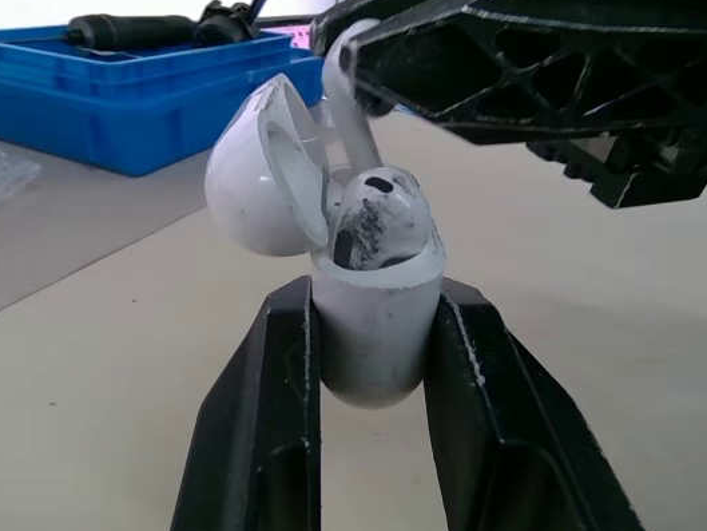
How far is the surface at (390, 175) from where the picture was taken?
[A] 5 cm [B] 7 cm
B
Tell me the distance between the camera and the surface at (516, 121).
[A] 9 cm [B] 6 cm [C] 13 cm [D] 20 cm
A
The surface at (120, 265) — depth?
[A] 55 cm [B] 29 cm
B
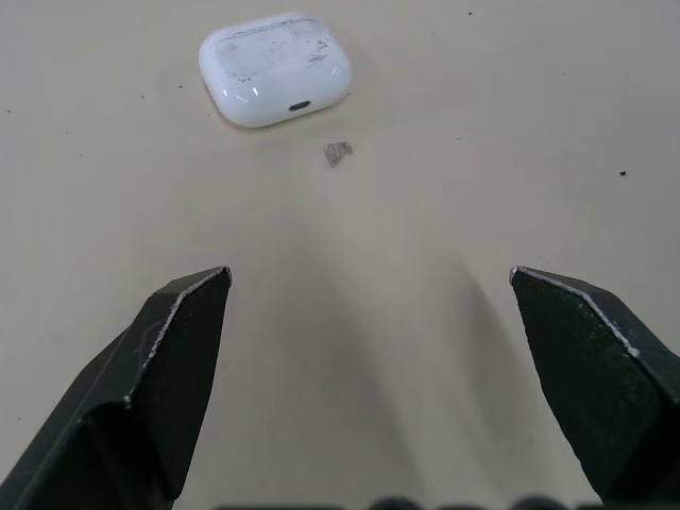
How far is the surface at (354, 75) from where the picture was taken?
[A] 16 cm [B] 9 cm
A
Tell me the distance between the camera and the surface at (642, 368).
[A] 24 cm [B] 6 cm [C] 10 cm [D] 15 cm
B
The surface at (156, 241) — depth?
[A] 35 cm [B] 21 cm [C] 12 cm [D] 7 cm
C
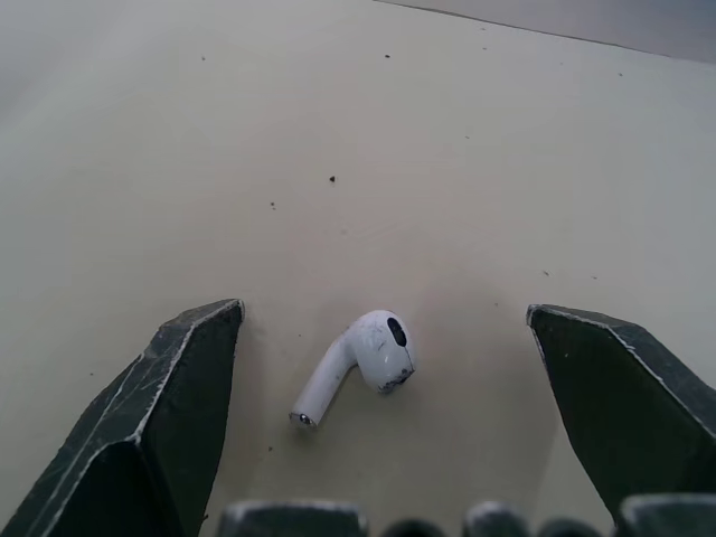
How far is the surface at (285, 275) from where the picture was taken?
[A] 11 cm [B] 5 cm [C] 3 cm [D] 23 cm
A
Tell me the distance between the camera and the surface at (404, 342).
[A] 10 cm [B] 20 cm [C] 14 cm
A
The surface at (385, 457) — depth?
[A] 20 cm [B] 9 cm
B
